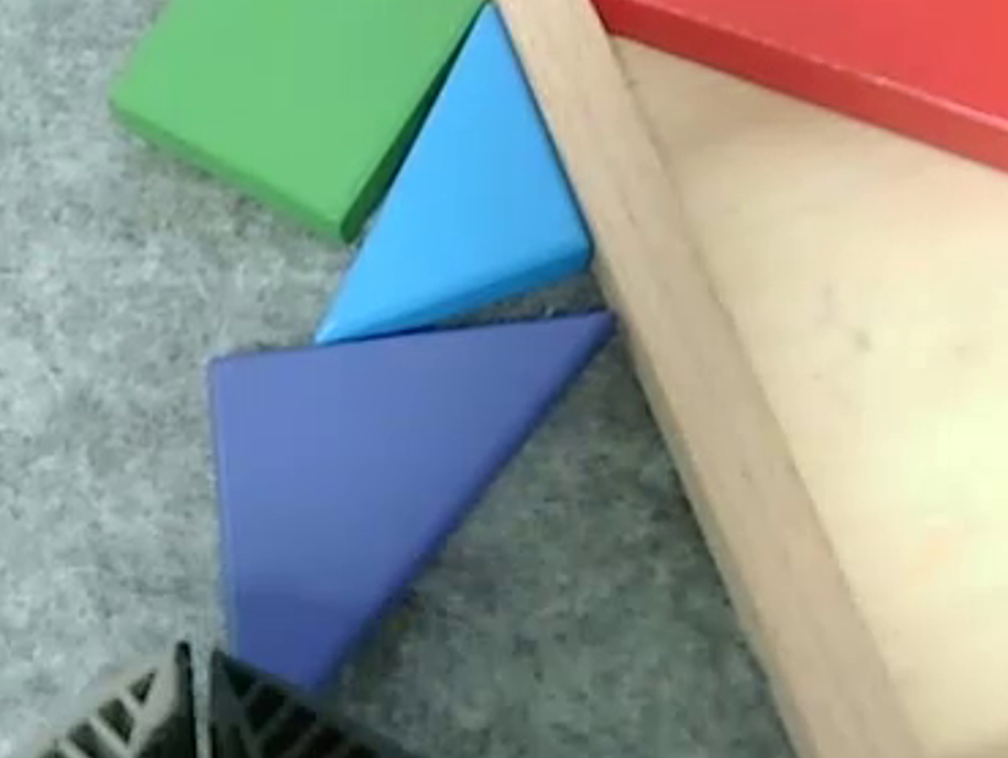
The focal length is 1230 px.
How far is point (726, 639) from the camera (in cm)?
13.8
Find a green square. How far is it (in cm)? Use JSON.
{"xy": [303, 42], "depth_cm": 15.1}
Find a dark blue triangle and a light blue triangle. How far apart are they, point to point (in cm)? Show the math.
Dark blue triangle: at (358, 451), depth ≈ 13.9 cm
Light blue triangle: at (480, 224), depth ≈ 14.3 cm
Gap across the image ≈ 3.0 cm
Depth gap = 14.3 − 13.9 = 0.4 cm
Straight-line distance = √(gap across the image² + depth gap²) = √(3.0² + 0.4²) = 3.0 cm
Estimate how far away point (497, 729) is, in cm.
13.9
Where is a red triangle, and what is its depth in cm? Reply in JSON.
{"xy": [987, 1], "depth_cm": 14.1}
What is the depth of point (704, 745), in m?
0.136
